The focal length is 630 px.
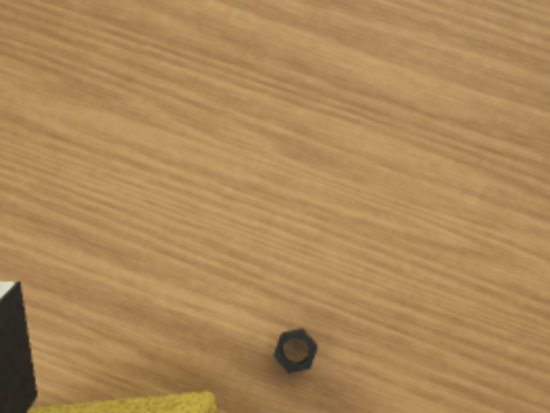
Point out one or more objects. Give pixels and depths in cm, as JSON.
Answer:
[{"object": "nut", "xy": [296, 363], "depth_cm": 20.2}]

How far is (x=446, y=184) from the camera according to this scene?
0.679 feet

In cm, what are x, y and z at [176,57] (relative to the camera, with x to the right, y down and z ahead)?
(-3.3, -4.9, 21.6)

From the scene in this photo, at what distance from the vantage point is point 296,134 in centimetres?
21.2

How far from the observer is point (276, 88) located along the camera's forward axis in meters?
0.213

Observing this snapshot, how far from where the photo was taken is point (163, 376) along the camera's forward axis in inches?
8.24

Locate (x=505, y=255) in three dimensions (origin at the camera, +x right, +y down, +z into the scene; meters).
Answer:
(0.075, 0.016, 0.204)

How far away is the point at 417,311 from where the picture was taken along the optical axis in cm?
20.5

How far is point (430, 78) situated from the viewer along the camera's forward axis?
0.210 meters

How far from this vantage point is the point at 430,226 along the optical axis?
0.206 metres

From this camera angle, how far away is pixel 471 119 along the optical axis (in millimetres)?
208
